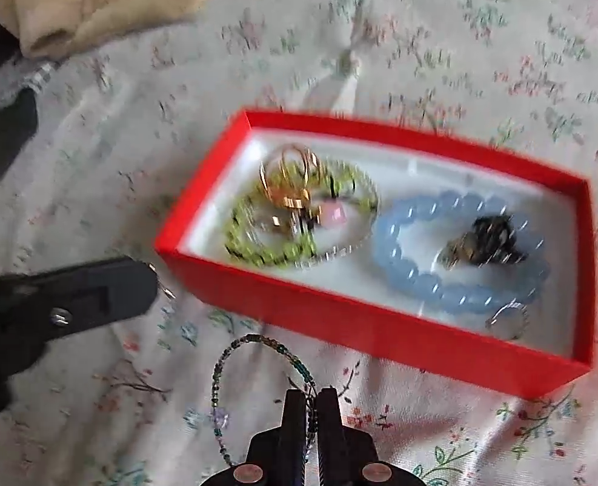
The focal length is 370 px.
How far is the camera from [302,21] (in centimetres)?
31.3

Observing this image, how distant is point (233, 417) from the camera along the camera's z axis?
0.165 meters

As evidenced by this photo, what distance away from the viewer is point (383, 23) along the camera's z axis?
0.928ft

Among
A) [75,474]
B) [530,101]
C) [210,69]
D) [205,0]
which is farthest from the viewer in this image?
[205,0]

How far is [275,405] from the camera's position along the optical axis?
164mm

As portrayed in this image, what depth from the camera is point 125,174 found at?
271 mm

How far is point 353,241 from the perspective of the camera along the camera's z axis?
0.161 metres

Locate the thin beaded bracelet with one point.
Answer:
(229, 364)

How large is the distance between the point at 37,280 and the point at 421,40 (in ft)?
1.021

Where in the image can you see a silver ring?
[508, 319]

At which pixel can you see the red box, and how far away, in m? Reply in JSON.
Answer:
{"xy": [372, 322], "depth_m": 0.131}

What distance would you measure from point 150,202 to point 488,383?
9.04 inches

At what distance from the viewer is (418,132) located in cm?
16.4

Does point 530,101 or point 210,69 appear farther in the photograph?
point 210,69

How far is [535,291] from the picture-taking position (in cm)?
12.9

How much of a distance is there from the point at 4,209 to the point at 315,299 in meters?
0.407

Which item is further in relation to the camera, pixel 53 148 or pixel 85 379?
pixel 53 148

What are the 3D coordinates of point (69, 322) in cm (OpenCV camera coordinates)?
(-6.8, 2.0, 9.3)

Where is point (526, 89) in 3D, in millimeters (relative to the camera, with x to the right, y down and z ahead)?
(173, -128, 236)

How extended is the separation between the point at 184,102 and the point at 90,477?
288 millimetres
